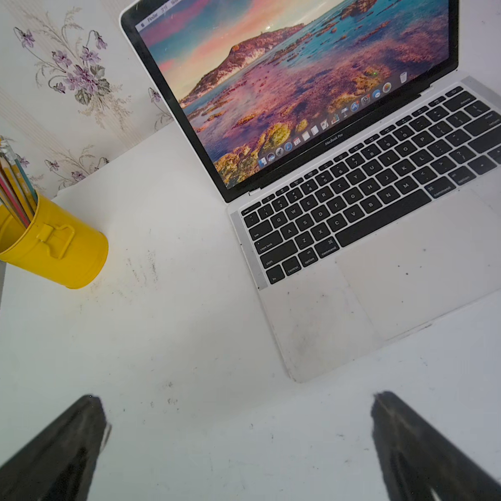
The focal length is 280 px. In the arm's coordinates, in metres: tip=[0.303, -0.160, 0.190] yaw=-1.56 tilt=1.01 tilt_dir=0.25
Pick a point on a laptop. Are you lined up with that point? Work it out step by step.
Laptop: pixel (336, 122)
Where the gripper would land if lowered straight down: (314, 409)
Gap right in the image ≈ 0.065 m
Gap up in the image ≈ 0.273 m
Image right, in the arm's axes = (cos(yaw), sin(yaw)) = (cos(-1.56), sin(-1.56)) = (0.011, -1.000)
Image up, in the arm's axes = (-sin(yaw), cos(yaw)) = (1.000, 0.011)
Move = gap right × image right + gap up × image up = 0.065 × (0.011, -1.000) + 0.273 × (1.000, 0.011) = (0.274, -0.062) m
New position = tip + move = (0.303, -0.160) + (0.274, -0.062) = (0.577, -0.222) m
Distance to move = √(0.274² + (-0.062)²) = 0.281 m
Lined up (within 0.02 m)? 0.281 ≥ 0.02, so no
